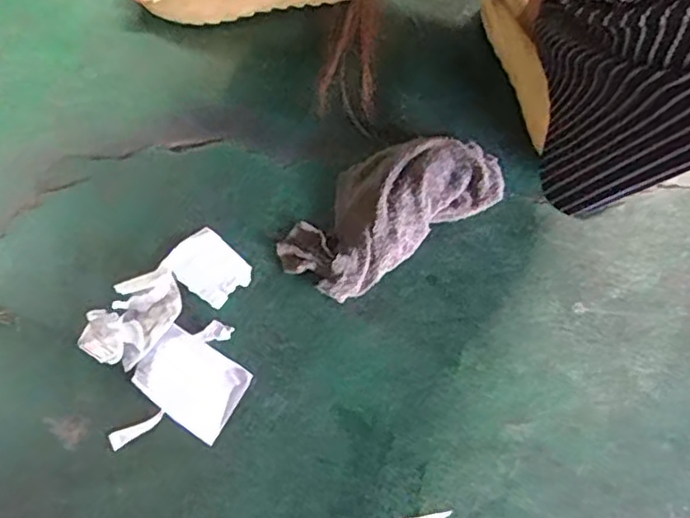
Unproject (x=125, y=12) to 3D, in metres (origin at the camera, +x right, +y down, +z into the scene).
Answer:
(-0.226, -0.254, 0.659)

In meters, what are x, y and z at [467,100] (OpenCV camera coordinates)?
(0.125, -0.162, 0.653)

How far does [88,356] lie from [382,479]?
11.17 inches

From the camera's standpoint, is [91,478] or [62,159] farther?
[62,159]

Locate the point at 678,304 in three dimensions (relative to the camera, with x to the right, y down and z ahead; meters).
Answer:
(0.315, 0.043, 0.605)

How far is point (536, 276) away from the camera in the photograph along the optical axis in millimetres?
601

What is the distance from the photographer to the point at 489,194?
60.2 cm

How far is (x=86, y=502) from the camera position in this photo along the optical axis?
551 mm

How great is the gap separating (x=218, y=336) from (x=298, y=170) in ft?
0.579

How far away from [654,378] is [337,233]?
0.319 meters

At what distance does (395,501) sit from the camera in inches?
21.96

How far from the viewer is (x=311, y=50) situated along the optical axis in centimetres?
64.1

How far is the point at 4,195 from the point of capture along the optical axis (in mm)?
613

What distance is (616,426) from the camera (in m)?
0.569

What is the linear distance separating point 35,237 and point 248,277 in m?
0.205

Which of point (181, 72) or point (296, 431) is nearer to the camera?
point (296, 431)

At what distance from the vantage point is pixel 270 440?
56.5 cm

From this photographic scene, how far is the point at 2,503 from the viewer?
1.798ft

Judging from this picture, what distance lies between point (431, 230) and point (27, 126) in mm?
412

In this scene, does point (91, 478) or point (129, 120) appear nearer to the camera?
point (91, 478)

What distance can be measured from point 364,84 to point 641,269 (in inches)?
14.32
